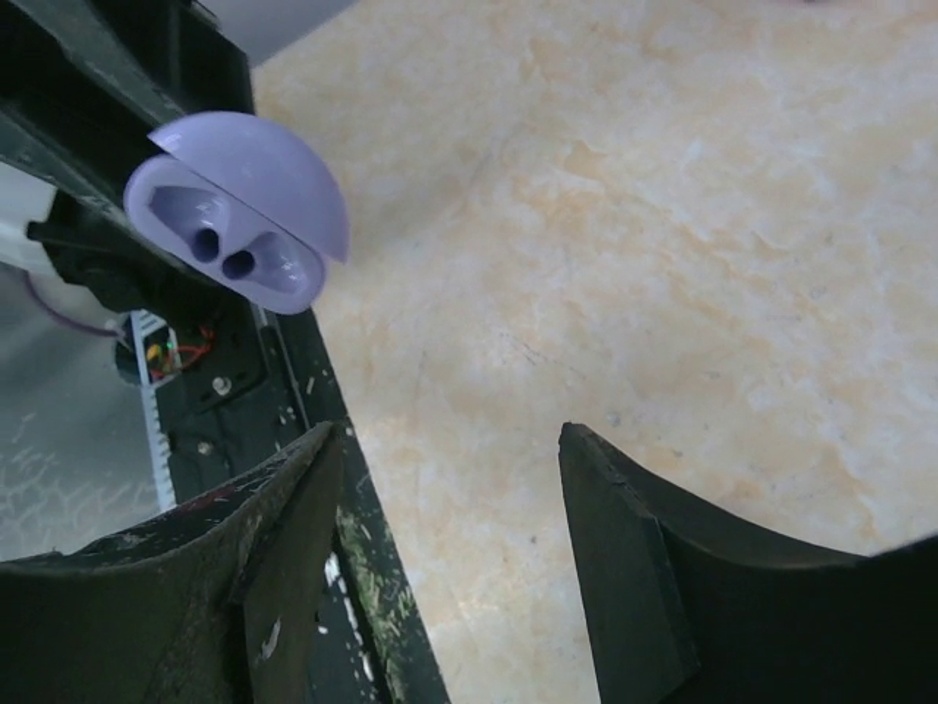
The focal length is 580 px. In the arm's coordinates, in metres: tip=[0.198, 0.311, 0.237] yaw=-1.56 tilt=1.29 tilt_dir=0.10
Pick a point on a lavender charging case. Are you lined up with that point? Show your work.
Lavender charging case: pixel (239, 198)
Spot straight below the gripper: (565, 531)
Offset right in the image: about -0.031 m
Offset up in the image: about 0.038 m
Image right, in the arm's axes = (cos(yaw), sin(yaw)) = (cos(-1.56), sin(-1.56)) = (0.011, -1.000)
Image up, in the arm's axes = (-sin(yaw), cos(yaw)) = (1.000, 0.011)
Move = offset right * image right + offset up * image up = -0.031 * (0.011, -1.000) + 0.038 * (1.000, 0.011) = (0.038, 0.031) m
Target = tip + move = (0.198, 0.311) + (0.038, 0.031) = (0.236, 0.342) m
Distance to move = sqrt(0.038^2 + 0.031^2) = 0.049 m
Lined up (within 0.02 m)? 0.049 >= 0.02, so no
